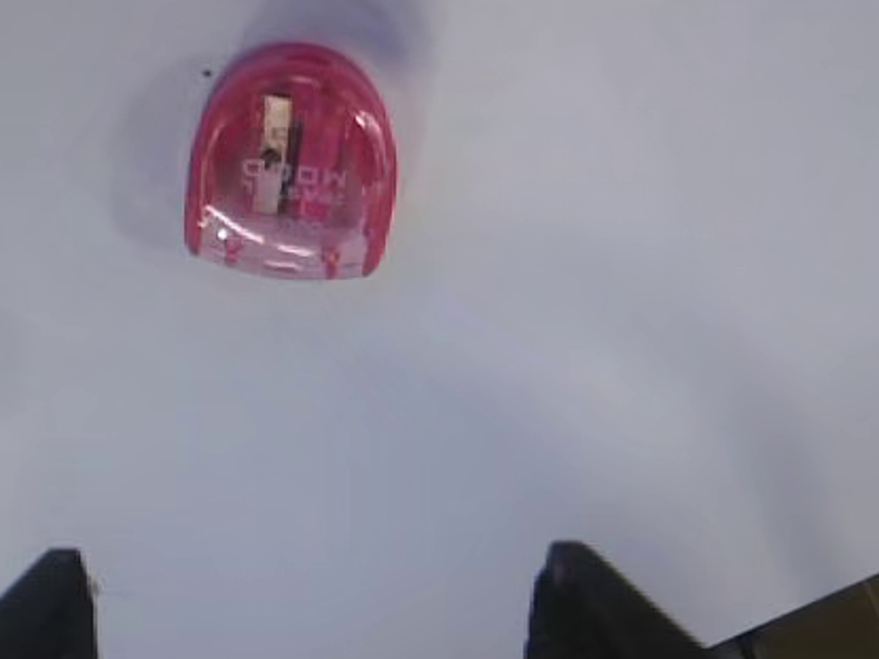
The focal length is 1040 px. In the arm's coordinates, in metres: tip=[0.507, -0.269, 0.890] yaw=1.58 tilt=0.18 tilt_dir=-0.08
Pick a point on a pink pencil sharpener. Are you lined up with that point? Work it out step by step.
Pink pencil sharpener: pixel (295, 149)
Spot straight below the gripper: (304, 248)
Error right in the picture ~ -0.002 m
Error up in the picture ~ 0.018 m
Picture right, in the arm's axes = (cos(yaw), sin(yaw)) = (cos(1.58), sin(1.58)) = (-0.009, 1.000)
Picture up, in the arm's axes = (-sin(yaw), cos(yaw)) = (-1.000, -0.009)
Move = error right * picture right + error up * picture up = -0.002 * (-0.009, 1.000) + 0.018 * (-1.000, -0.009) = (-0.018, -0.002) m
Target = tip + move = (0.507, -0.269) + (-0.018, -0.002) = (0.489, -0.271) m
Length of the move = sqrt((-0.018)**2 + (-0.002)**2) = 0.018 m
Lined up (within 0.02 m)? 0.018 < 0.02, so yes
